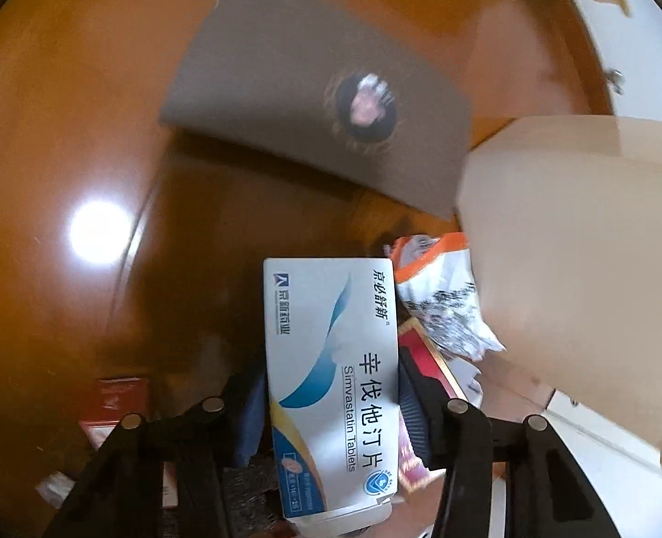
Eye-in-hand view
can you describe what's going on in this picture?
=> a black two-fingered gripper is over a shiny brown wooden surface, with a white and blue medicine box between its fingers. around it are a dark flat box or folder with a round emblem, a crumpled white and orange packet, and some red packaging. a big plain beige panel and some white furniture show on the right side.
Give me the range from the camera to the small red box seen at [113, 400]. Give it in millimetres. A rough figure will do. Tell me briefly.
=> Somewhere near 76 mm.
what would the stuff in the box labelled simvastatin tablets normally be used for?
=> it's a medicine people take to lower their cholesterol.
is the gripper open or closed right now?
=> partly open, around a box
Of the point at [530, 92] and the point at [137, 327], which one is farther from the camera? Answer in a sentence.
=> I'd go with the point at [530, 92].
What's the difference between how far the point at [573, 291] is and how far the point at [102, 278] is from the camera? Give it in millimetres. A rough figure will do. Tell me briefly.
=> Roughly 64 mm.
